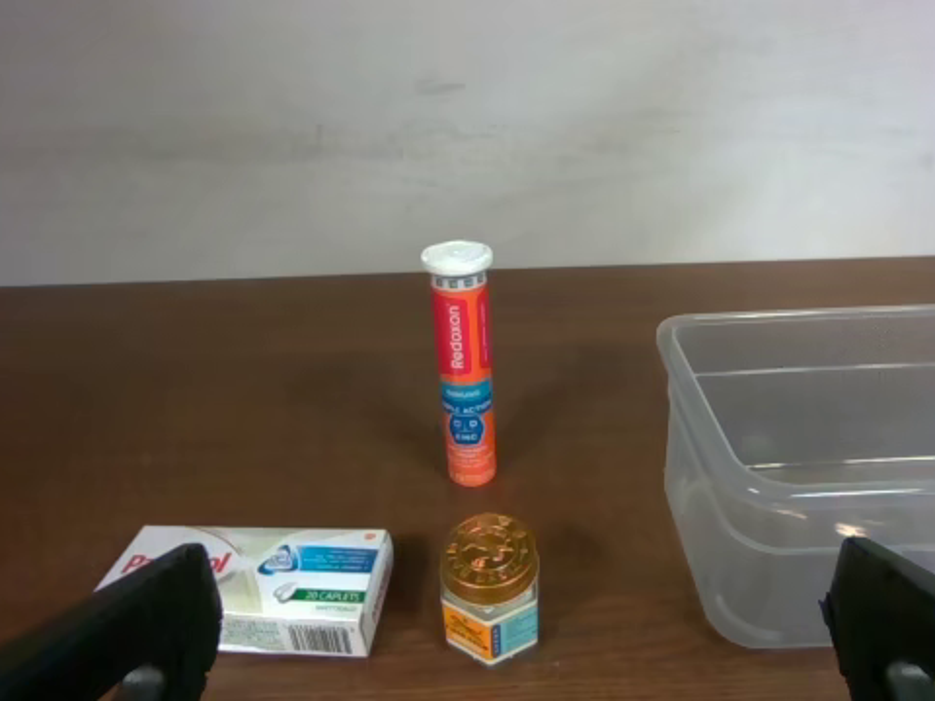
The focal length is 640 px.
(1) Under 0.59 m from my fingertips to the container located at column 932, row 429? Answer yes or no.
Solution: Yes
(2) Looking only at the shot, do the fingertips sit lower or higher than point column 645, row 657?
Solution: Higher
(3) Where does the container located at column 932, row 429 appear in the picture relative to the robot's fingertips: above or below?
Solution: Above
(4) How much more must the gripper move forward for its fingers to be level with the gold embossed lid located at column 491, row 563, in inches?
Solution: 4.5 in
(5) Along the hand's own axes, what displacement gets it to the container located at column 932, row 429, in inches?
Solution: Right by 8.9 in, then down by 4.8 in, then forward by 9.0 in
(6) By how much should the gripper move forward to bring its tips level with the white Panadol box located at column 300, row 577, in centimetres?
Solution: 12.6 cm
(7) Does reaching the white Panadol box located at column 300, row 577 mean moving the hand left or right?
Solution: Left
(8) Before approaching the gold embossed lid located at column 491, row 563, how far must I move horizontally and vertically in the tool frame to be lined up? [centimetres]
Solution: Left by 1.4 cm, then down by 11.0 cm
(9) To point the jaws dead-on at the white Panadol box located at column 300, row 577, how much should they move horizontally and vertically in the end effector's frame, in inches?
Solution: Left by 3.8 in, then down by 5.1 in
